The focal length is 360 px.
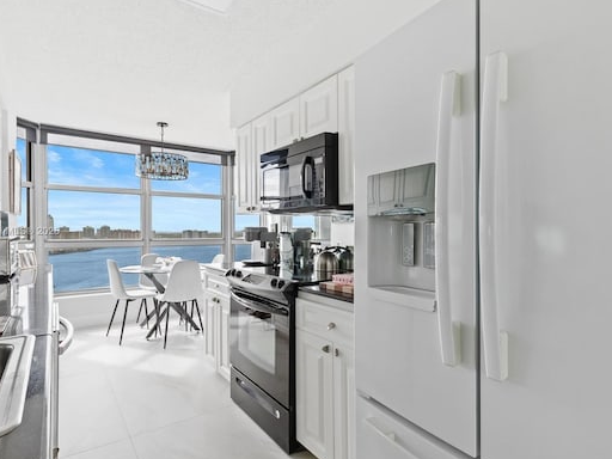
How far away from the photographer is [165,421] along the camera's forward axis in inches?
93.7

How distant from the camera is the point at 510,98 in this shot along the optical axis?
0.90 meters

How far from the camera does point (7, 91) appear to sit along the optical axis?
294 centimetres

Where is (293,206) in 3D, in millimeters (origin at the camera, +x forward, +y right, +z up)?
(2420, -87, 155)

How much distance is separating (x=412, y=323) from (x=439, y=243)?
0.97 ft

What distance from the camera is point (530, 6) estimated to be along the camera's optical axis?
0.87 meters

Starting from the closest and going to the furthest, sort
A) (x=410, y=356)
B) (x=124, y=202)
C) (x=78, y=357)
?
1. (x=410, y=356)
2. (x=78, y=357)
3. (x=124, y=202)

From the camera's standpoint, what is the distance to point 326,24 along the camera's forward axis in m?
2.29

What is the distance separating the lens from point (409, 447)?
119cm

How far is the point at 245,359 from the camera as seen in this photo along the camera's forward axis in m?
2.44

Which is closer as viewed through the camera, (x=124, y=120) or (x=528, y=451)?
(x=528, y=451)

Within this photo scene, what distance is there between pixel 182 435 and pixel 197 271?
211cm

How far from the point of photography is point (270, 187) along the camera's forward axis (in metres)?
2.69

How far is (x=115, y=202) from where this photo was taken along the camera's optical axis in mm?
5204

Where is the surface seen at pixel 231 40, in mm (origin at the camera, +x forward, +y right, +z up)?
(2609, -542, 1366)

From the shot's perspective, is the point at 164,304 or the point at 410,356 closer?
the point at 410,356

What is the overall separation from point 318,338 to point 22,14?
2.70 meters

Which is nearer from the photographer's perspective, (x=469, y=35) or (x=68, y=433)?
(x=469, y=35)

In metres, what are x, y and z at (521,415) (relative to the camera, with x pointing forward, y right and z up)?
(0.89, 0.52, -0.45)

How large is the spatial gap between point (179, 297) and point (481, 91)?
3769 mm

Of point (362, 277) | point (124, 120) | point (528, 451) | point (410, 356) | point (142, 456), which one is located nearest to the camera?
point (528, 451)

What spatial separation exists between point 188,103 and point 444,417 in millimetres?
3721

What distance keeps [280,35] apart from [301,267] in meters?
1.68
